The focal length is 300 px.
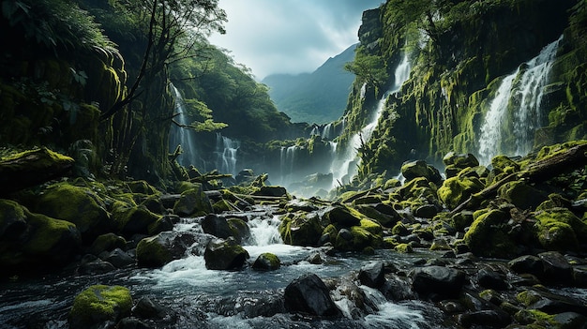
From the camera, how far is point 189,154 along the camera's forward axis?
4969 cm

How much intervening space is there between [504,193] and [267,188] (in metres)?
19.8

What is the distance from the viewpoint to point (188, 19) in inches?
713

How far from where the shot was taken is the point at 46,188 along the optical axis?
29.6ft

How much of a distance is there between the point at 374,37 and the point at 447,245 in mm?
59846

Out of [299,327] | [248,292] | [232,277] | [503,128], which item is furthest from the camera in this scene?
[503,128]

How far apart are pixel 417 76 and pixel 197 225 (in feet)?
121

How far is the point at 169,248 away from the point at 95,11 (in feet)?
85.0

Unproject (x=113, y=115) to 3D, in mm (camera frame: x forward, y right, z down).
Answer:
(18812, -11403, -3096)

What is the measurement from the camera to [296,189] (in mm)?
55844

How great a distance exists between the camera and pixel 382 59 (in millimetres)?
51625

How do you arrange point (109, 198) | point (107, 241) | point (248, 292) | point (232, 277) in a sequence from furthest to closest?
point (109, 198), point (107, 241), point (232, 277), point (248, 292)

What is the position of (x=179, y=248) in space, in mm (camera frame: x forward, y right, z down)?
(8836, -3398, 2517)

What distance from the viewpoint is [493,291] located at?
5.96 meters

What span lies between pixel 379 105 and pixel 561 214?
43826 mm

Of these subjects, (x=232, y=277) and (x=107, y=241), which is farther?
(x=107, y=241)

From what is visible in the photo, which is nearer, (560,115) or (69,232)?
(69,232)

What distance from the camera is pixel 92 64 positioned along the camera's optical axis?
620 inches

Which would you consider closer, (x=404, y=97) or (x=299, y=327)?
(x=299, y=327)

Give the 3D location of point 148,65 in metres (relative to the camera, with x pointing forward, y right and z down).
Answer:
(25.91, -12.67, -8.69)

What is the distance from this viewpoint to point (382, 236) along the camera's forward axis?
38.9 ft

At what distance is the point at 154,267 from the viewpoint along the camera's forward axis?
324 inches

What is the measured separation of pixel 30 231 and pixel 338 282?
7208 millimetres
